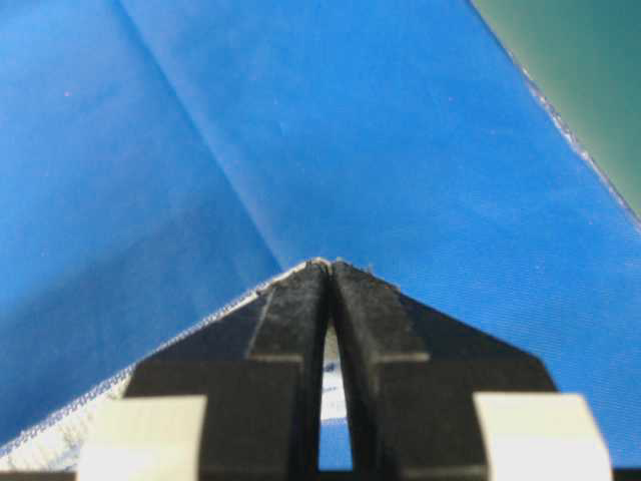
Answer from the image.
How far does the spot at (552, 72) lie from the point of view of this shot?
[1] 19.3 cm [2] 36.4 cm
2
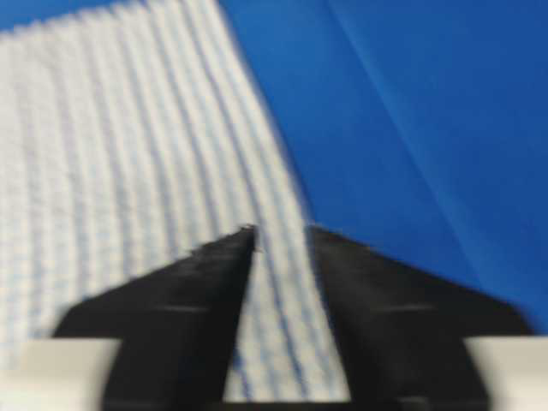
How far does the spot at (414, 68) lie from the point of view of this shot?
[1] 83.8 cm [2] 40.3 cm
2
